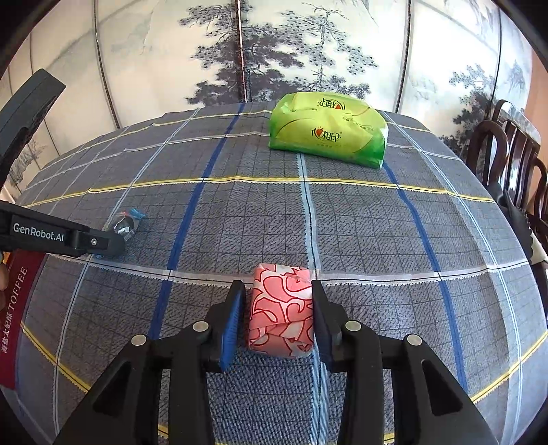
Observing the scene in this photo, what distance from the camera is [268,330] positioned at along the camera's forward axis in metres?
0.092

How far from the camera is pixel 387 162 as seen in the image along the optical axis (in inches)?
9.08

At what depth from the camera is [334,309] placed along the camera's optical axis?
9.1cm

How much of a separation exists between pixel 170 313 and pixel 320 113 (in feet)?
0.775

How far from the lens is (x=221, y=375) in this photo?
0.315ft

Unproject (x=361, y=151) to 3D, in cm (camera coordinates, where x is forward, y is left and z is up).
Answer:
(20.3, -9.3, 8.8)

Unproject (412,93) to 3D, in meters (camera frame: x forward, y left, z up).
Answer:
(0.477, -0.461, 0.463)

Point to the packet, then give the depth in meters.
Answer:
(125, 224), 0.146 meters

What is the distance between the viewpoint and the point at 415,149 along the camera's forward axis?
26.3 cm

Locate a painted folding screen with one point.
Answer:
[240, 51]

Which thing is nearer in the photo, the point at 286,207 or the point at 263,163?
the point at 286,207

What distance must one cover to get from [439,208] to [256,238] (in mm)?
196

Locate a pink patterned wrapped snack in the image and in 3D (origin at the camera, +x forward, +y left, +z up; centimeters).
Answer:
[283,308], at (9.7, -0.4, -3.7)

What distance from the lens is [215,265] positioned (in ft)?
0.469

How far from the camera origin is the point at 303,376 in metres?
0.096

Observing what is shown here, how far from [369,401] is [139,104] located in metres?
0.809

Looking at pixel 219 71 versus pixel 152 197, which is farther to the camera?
pixel 219 71

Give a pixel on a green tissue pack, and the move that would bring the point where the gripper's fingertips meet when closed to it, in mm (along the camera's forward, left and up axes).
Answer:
(329,130), offset (71, -57, 145)

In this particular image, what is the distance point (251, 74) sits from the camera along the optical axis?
1.470 feet

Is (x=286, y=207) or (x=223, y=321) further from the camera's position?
(x=286, y=207)

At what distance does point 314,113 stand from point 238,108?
0.238 metres
